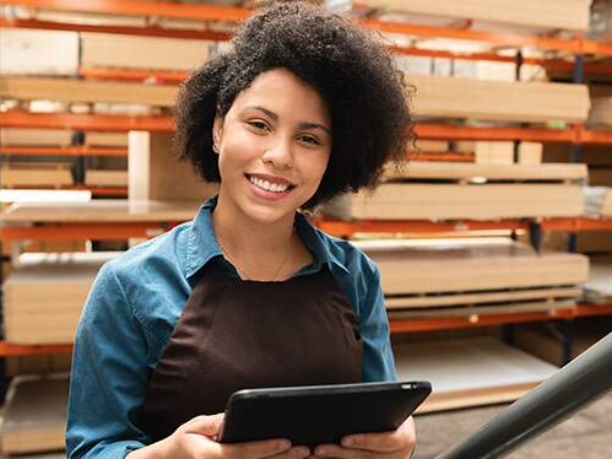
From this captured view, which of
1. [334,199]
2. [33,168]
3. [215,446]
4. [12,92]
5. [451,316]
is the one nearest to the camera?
[215,446]

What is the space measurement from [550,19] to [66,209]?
11.2 feet

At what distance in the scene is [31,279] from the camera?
13.5 feet

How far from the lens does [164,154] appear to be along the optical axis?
16.0ft

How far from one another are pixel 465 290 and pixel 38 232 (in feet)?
9.04

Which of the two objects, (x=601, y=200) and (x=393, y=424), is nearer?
(x=393, y=424)

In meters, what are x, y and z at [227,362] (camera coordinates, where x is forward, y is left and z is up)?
(1.39, 0.16, -0.27)

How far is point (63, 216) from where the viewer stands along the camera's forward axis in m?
4.01

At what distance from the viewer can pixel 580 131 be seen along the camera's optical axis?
5000mm

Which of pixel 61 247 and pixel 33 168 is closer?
pixel 61 247

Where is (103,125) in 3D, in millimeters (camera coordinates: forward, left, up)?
(4115, 1190, 612)

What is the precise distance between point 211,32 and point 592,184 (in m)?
3.69

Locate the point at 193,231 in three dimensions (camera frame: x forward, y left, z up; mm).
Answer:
(1522, 247, -4)

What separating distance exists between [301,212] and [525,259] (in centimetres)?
344

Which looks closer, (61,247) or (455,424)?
(455,424)

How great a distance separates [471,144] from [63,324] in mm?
6537

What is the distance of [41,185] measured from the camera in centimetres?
798

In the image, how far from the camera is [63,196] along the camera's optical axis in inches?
223

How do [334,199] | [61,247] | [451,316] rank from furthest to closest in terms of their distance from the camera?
[61,247] → [451,316] → [334,199]

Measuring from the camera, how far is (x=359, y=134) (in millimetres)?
1677

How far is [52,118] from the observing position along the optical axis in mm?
4089

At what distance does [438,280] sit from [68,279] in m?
2.35

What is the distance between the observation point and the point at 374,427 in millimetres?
1321
